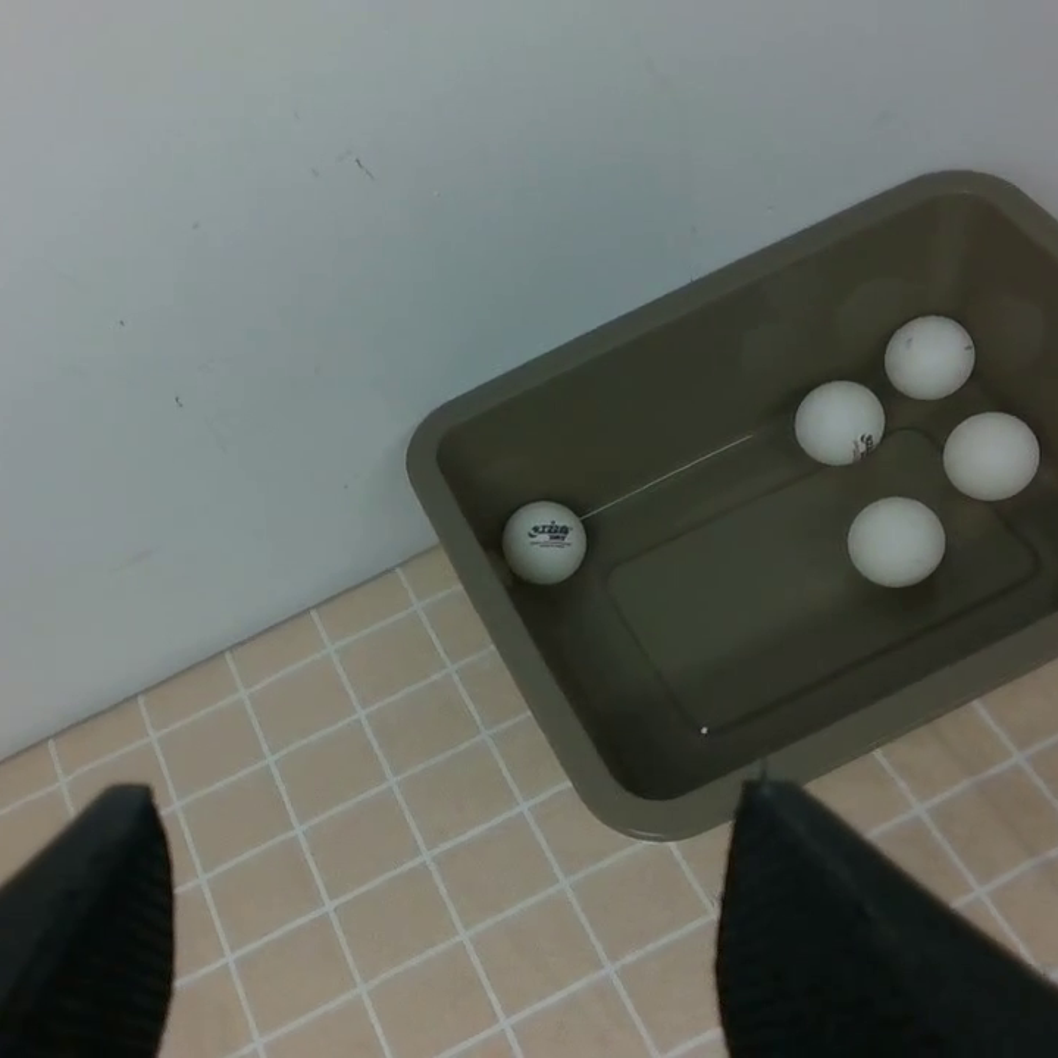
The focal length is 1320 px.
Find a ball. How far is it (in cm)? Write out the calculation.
Position in the image: (842, 413)
Opposite edges: (795, 423), (883, 423)
Apparent size = 883 - 795 = 88 px
Real size ≈ 4.0 cm
Distance = focal length × real size / apparent size = 1320 × 4.0 / 88 = 60.0 cm
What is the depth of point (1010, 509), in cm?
61.5
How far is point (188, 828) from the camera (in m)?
0.62
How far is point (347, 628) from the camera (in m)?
0.66
